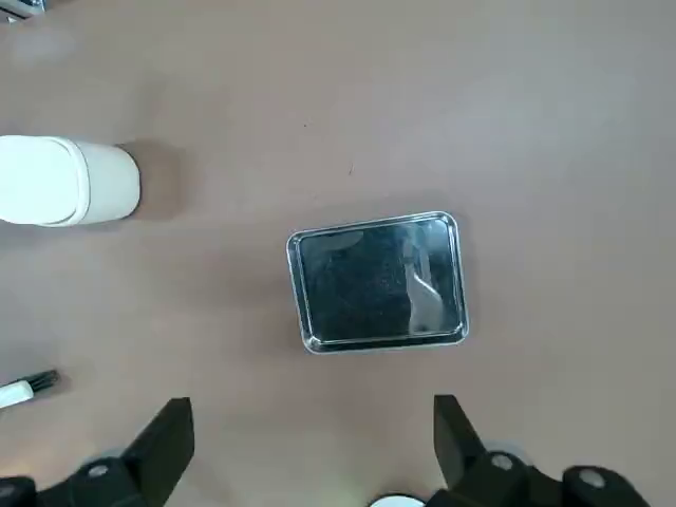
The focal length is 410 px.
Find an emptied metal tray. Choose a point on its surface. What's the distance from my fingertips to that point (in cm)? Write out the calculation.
Where the fingertips would meet: pixel (316, 398), depth ≈ 15.6 cm
Emptied metal tray: pixel (378, 282), depth ≈ 64.0 cm
Ahead = object depth - fingertip depth = 64.0 - 15.6 = 48.4 cm
Right of the fingertips ≈ 7.0 cm
Down from the fingertips ≈ -1.2 cm
Total distance = √(ahead² + right² + down²) = √(48.4² + 7.0² + (-1.2)²) = 48.9 cm
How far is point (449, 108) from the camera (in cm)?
58.6
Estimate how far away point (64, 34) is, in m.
0.700
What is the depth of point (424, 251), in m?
0.618
